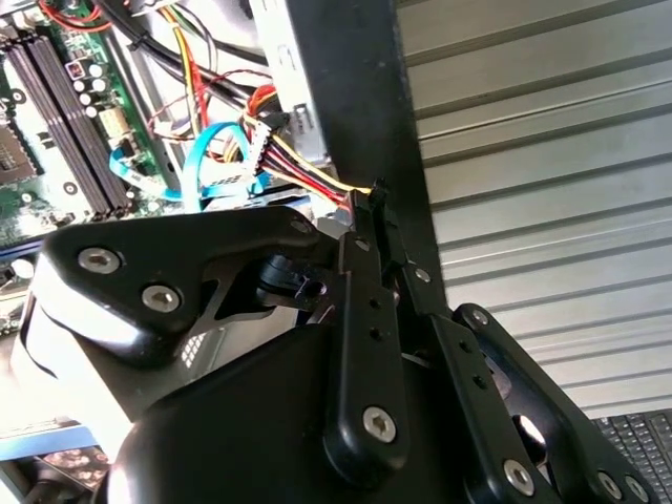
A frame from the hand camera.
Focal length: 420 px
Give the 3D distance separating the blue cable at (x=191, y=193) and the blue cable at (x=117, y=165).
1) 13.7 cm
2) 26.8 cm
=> 1) 13.7 cm
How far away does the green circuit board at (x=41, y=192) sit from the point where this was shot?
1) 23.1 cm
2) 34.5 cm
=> 2) 34.5 cm
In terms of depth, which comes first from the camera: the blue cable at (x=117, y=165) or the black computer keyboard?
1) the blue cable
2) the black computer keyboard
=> 1) the blue cable
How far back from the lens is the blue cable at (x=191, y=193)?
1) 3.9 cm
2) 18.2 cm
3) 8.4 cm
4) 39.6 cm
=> 2) 18.2 cm
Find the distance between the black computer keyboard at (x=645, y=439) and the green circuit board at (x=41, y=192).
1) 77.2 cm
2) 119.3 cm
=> 1) 77.2 cm
